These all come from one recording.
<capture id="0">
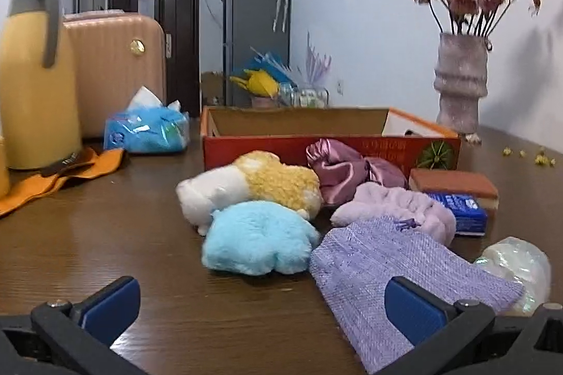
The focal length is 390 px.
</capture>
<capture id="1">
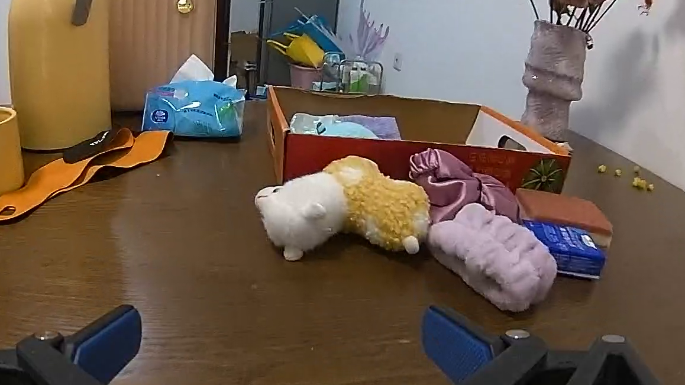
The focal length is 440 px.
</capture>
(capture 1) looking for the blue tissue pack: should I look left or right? left
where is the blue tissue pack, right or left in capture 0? right
